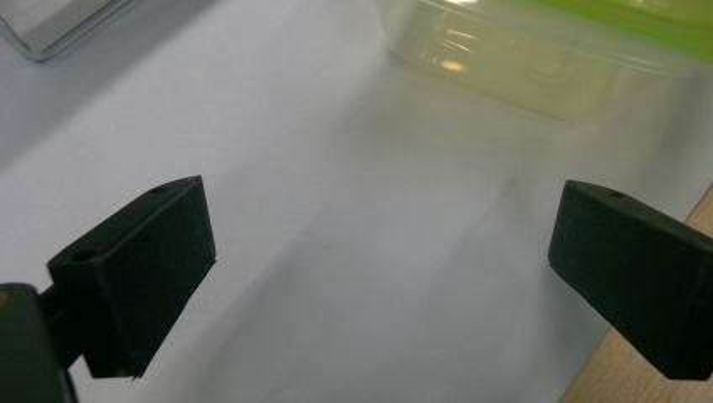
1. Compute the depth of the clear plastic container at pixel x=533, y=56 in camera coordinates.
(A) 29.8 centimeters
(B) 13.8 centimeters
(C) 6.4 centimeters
(B) 13.8 centimeters
